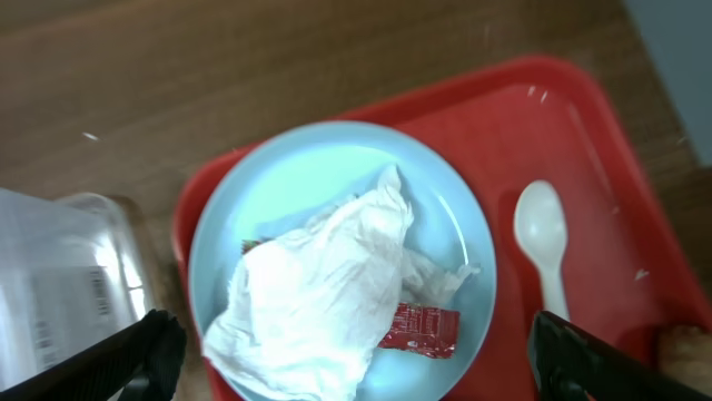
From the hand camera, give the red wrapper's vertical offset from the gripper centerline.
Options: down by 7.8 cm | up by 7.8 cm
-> down by 7.8 cm
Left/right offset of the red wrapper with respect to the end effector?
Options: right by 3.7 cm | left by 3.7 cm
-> right by 3.7 cm
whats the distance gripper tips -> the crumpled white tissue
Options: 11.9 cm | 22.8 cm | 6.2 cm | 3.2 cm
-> 11.9 cm
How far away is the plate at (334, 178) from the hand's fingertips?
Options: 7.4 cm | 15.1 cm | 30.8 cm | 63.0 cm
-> 15.1 cm
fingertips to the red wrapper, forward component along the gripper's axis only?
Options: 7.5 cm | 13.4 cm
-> 7.5 cm
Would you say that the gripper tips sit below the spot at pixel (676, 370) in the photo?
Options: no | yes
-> no
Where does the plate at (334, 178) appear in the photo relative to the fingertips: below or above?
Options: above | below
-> above
